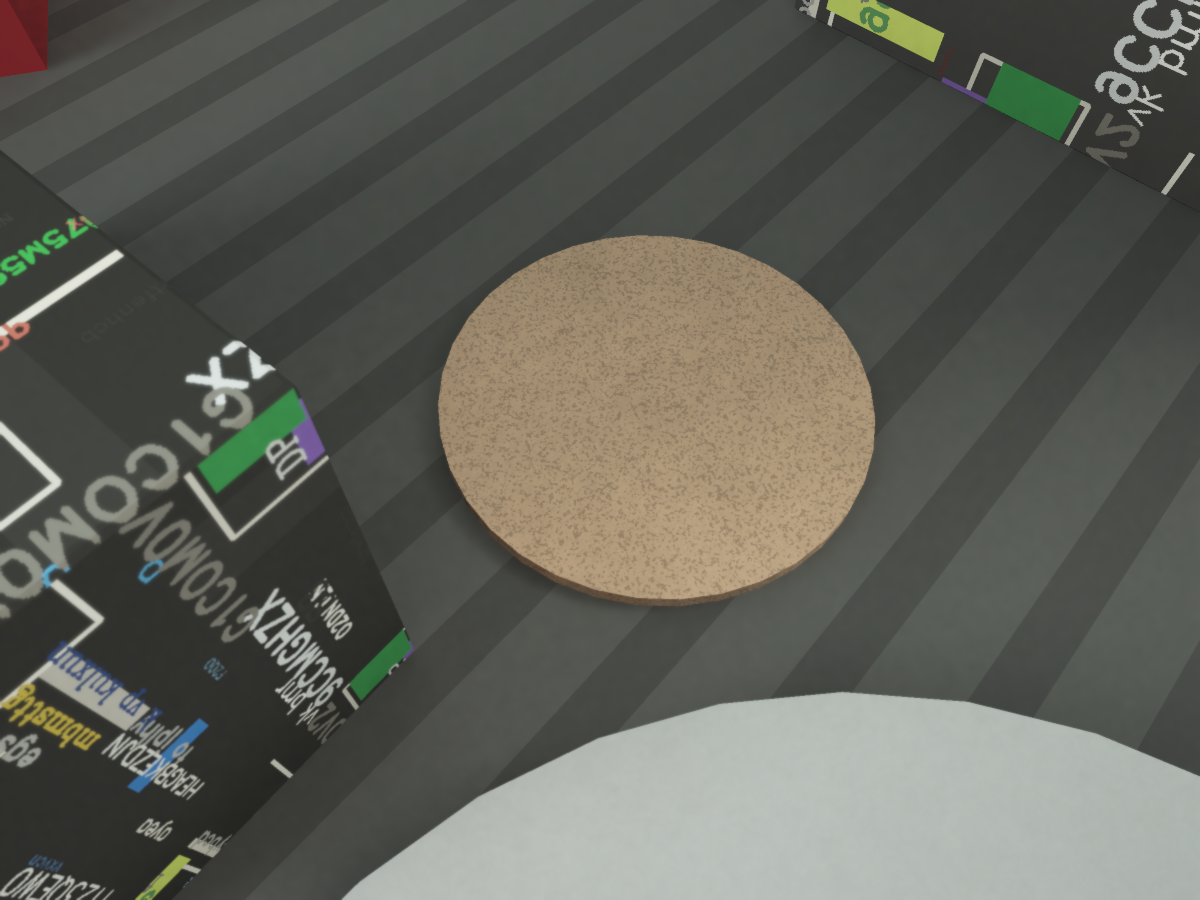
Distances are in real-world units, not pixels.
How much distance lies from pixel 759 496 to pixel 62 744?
14.1 cm

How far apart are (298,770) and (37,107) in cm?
21.8

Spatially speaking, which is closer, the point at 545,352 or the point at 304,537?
the point at 304,537

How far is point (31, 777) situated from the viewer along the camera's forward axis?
113 mm

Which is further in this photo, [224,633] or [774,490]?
[774,490]

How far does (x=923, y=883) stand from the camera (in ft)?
0.528

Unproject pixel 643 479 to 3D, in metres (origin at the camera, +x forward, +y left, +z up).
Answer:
(0.210, -0.010, -0.007)

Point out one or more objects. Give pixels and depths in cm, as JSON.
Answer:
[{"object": "coaster", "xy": [656, 420], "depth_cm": 21.8}]

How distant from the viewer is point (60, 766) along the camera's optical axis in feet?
0.383

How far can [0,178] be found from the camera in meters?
0.126

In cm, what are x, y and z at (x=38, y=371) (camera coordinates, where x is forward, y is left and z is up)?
(11.0, 6.6, 0.9)

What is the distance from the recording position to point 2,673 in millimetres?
99

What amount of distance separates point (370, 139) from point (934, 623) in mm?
202

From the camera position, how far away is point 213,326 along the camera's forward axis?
0.114 metres

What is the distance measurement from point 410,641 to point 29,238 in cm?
10.0

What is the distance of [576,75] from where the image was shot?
28.8 centimetres

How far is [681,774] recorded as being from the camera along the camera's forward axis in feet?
0.536
